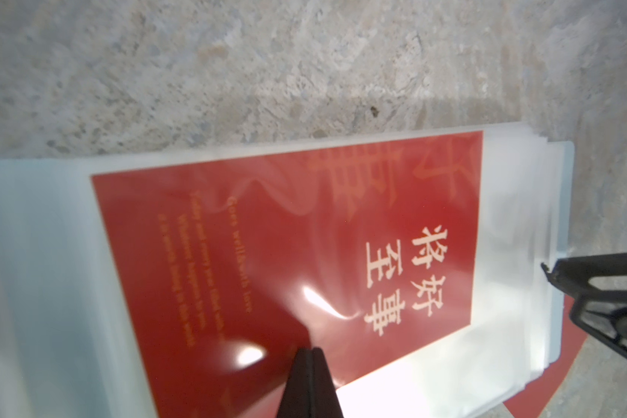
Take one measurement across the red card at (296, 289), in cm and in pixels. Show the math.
Actual size ≈ 15.0 cm
Endpoints: (128, 309), (473, 269)
Size in the image = sqrt((473 - 128)^2 + (309 - 269)^2) = 347 px
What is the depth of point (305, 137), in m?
0.105
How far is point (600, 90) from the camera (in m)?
0.171
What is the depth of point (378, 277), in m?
0.108
